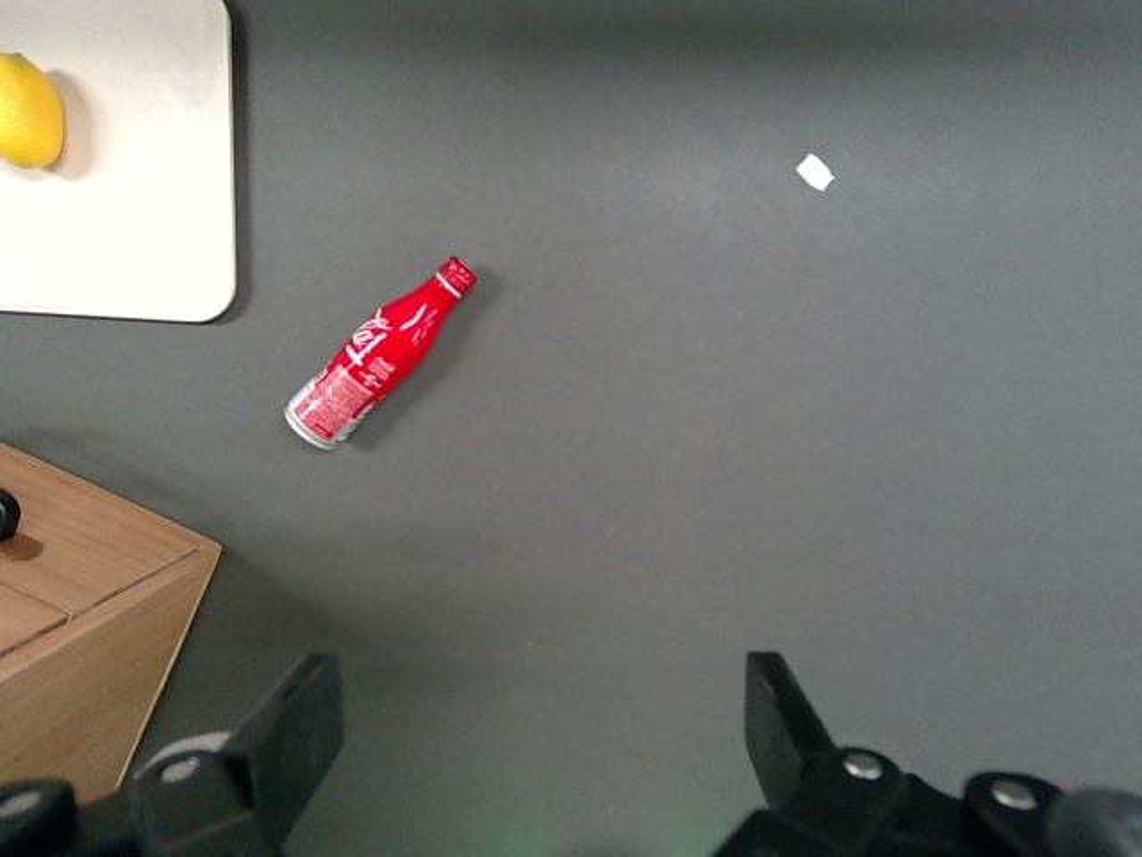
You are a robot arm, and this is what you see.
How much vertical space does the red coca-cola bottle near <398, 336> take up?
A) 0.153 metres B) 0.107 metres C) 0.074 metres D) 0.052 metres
D) 0.052 metres
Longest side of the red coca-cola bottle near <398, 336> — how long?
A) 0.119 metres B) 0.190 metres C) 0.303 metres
B) 0.190 metres
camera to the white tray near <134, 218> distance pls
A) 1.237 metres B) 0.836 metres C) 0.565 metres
C) 0.565 metres
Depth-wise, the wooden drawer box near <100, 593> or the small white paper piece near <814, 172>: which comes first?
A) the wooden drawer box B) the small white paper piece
A) the wooden drawer box
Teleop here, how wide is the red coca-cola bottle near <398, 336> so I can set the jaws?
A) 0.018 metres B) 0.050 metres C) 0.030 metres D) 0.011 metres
B) 0.050 metres
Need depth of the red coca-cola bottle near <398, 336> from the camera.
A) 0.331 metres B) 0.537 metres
B) 0.537 metres
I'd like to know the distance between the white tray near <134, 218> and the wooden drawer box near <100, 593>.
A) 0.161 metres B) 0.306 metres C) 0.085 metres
B) 0.306 metres
